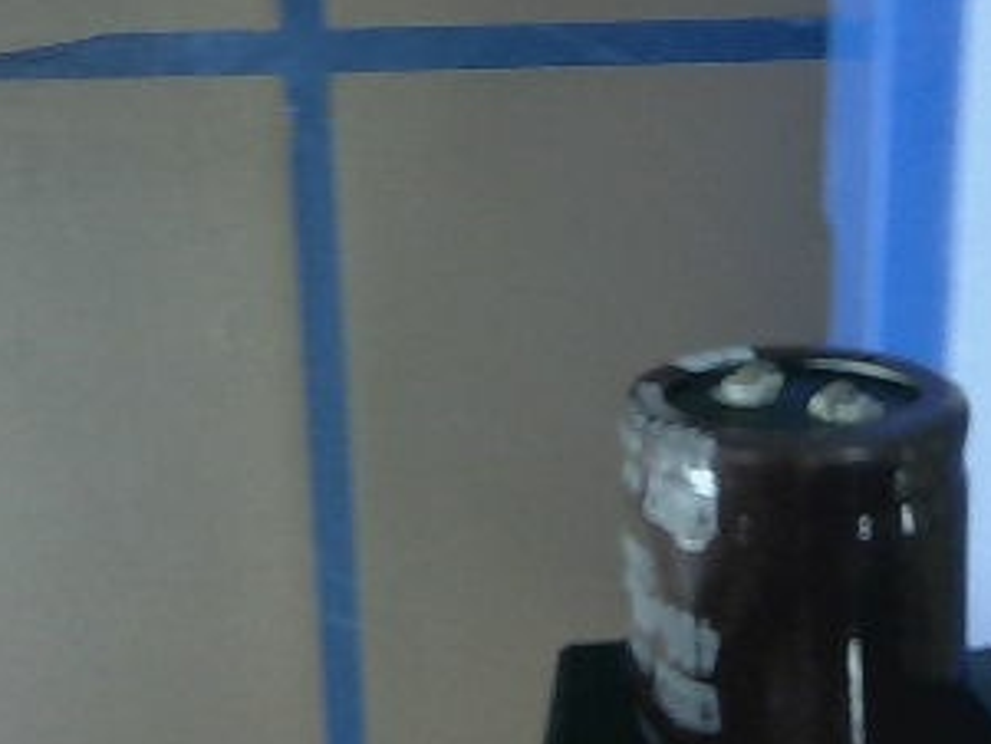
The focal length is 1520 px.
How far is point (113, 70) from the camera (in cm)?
33.5
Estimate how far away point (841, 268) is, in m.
0.337
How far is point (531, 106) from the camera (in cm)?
34.1
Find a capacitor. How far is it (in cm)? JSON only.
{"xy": [795, 492], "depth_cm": 12.7}
